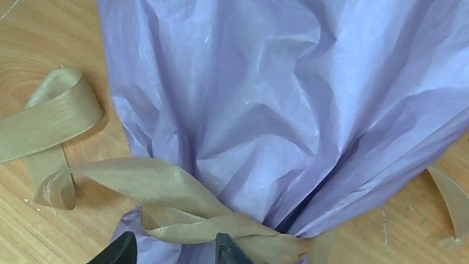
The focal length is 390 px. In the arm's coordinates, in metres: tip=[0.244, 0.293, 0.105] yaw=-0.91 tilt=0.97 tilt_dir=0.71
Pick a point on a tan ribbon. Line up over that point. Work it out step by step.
Tan ribbon: at (185, 216)
Spot straight below the gripper: (181, 241)
Error right in the image ≈ 0.002 m
Error up in the image ≈ 0.010 m
Image right, in the arm's axes = (cos(yaw), sin(yaw)) = (cos(-0.91), sin(-0.91)) = (0.614, -0.790)
Image up, in the arm's axes = (-sin(yaw), cos(yaw)) = (0.790, 0.614)
Move = error right × image right + error up × image up = 0.002 × (0.614, -0.790) + 0.010 × (0.790, 0.614) = (0.009, 0.005) m
New position = tip + move = (0.244, 0.293) + (0.009, 0.005) = (0.253, 0.298) m
Length of the move = √(0.009² + 0.005²) = 0.010 m
Already lined up (within 0.02 m)? 0.010 < 0.02, so yes
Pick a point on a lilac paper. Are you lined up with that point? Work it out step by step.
Lilac paper: at (293, 79)
Spot straight below the gripper: (181, 241)
Error right in the image ≈ 0.048 m
Error up in the image ≈ 0.069 m
Image right, in the arm's axes = (cos(yaw), sin(yaw)) = (cos(-0.91), sin(-0.91)) = (0.614, -0.790)
Image up, in the arm's axes = (-sin(yaw), cos(yaw)) = (0.790, 0.614)
Move = error right × image right + error up × image up = 0.048 × (0.614, -0.790) + 0.069 × (0.790, 0.614) = (0.084, 0.004) m
New position = tip + move = (0.244, 0.293) + (0.084, 0.004) = (0.328, 0.297) m
Length of the move = √(0.084² + 0.004²) = 0.084 m
Lined up (within 0.02 m)? 0.084 ≥ 0.02, so no
